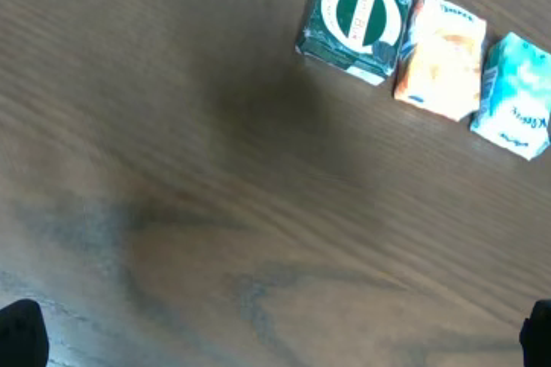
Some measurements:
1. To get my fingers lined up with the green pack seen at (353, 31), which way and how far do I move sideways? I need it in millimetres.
right: 46
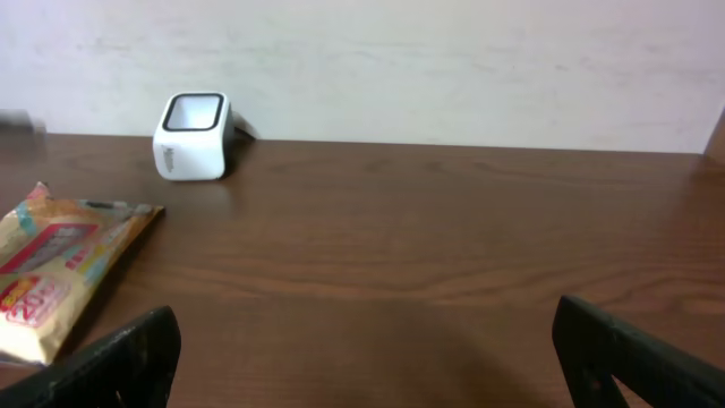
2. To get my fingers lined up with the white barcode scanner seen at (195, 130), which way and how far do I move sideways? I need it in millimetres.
left: 213
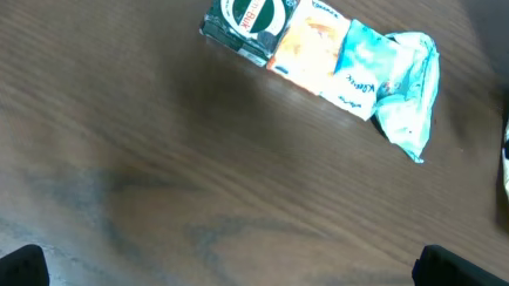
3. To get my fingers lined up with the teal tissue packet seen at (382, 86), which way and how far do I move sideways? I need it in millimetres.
right: 131
